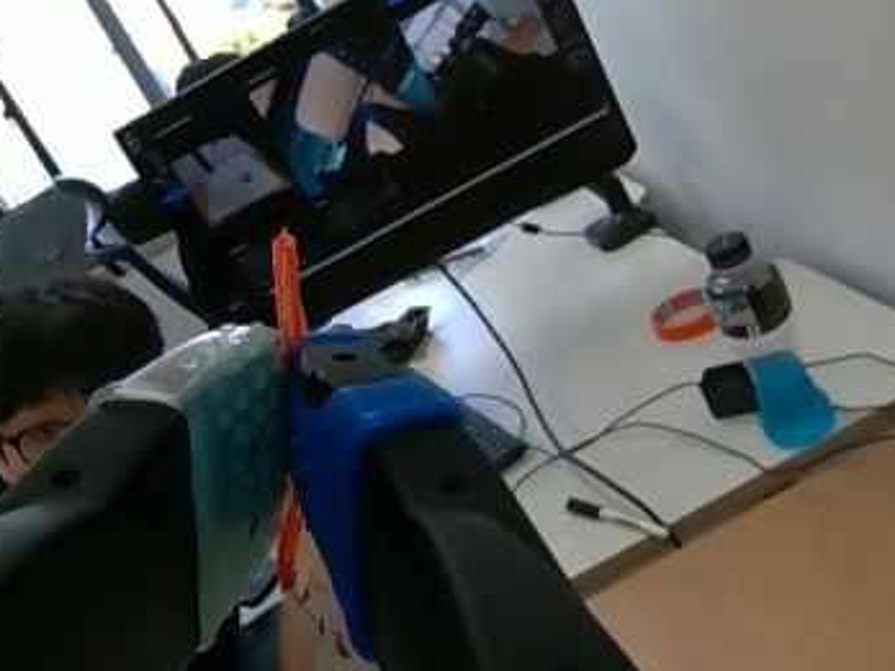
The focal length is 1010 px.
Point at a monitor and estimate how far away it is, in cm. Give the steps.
Pixel: (438, 104)
Endpoints: (177, 237), (581, 28)
Span in pixels = sqrt((581 - 177)^2 + (237 - 28)^2) = 455 px
Physical span ≈ 60.9 cm
Distance from the camera = focal length * physical span / span in pixels = 1010 * 60.9 / 455 = 135.2 cm
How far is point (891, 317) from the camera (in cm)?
108.6
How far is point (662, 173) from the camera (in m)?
1.630
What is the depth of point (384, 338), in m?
1.654
